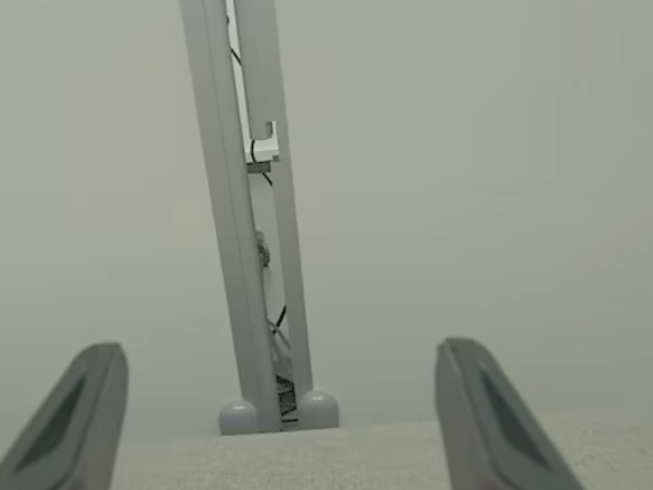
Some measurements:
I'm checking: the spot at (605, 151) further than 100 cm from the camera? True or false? false
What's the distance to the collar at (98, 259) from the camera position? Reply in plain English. No collar in view, so I can't say.
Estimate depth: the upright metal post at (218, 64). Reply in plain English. The upright metal post at (218, 64) sits about 64.0 cm away.
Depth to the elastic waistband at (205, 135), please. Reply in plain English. I don't see the elastic waistband anywhere in the frame.
